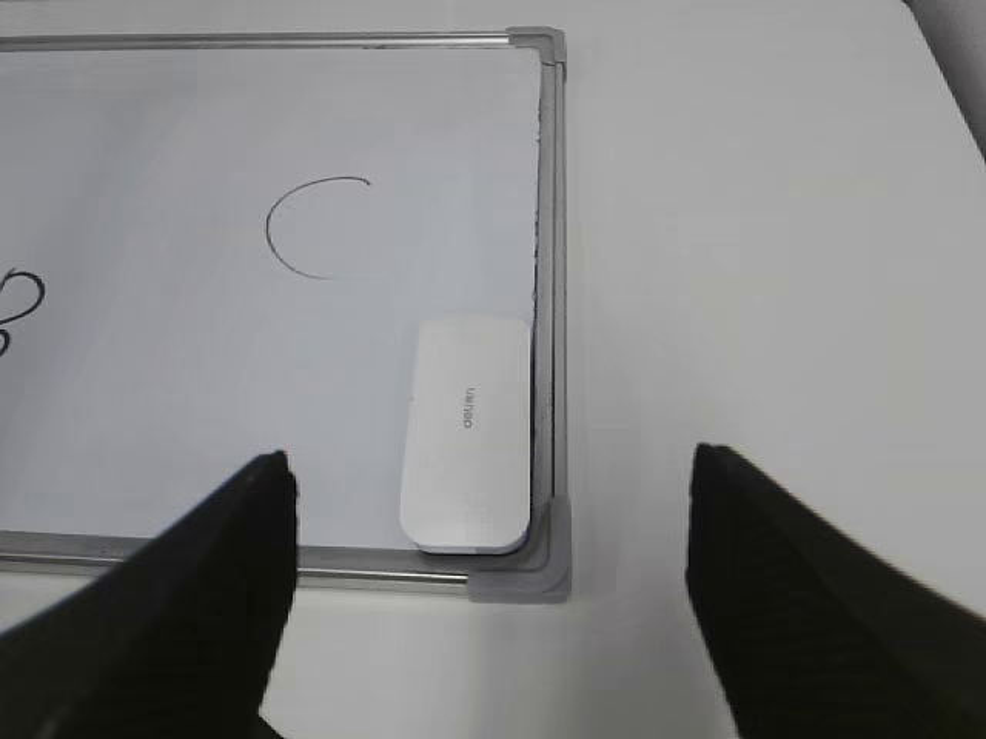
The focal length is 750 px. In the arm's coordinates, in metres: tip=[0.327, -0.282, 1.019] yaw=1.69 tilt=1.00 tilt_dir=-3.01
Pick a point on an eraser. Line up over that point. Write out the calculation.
Eraser: at (466, 436)
Where the gripper would land: (495, 710)
Gap right in the picture ~ -0.012 m
Gap up in the picture ~ 0.119 m
Picture right, in the arm's axes = (cos(yaw), sin(yaw)) = (cos(1.69), sin(1.69)) = (-0.119, 0.993)
Picture up, in the arm's axes = (-sin(yaw), cos(yaw)) = (-0.993, -0.119)
Move = gap right * picture right + gap up * picture up = -0.012 * (-0.119, 0.993) + 0.119 * (-0.993, -0.119) = (-0.117, -0.026) m
New position = tip + move = (0.327, -0.282) + (-0.117, -0.026) = (0.210, -0.308) m
Length of the move = sqrt((-0.117)**2 + (-0.026)**2) = 0.120 m
Already lined up (within 0.02 m)? 0.120 >= 0.02, so no
